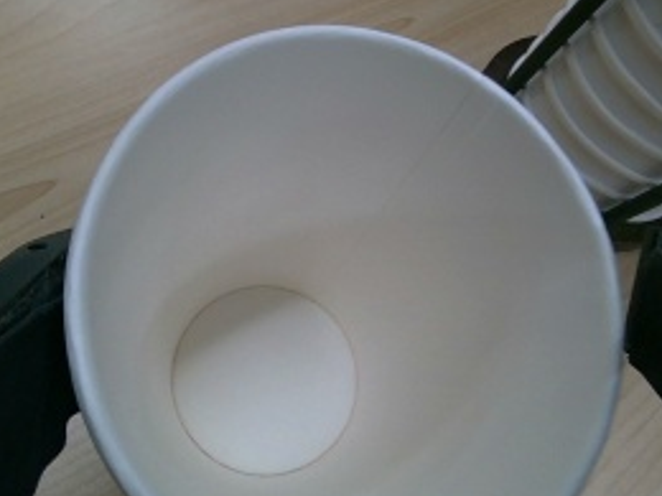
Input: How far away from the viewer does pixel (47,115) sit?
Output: around 19.6 centimeters
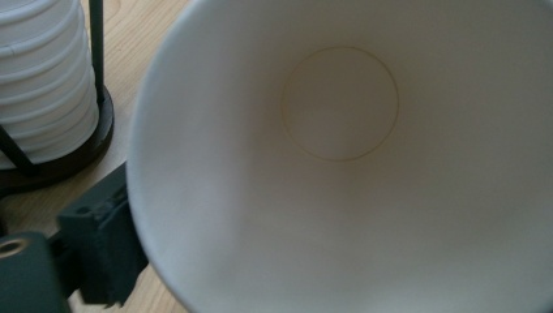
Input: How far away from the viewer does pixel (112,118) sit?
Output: around 20.2 centimeters
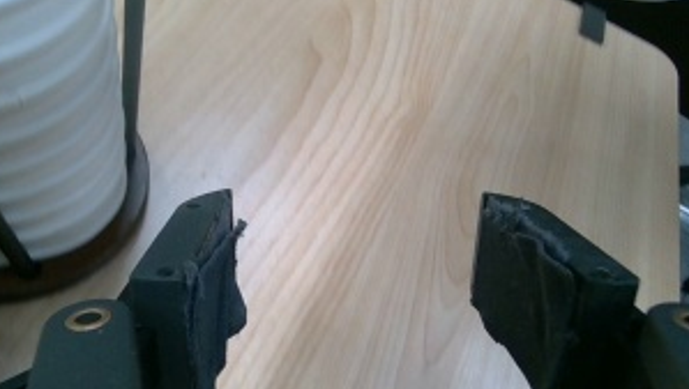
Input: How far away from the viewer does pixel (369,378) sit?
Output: around 20.7 centimeters
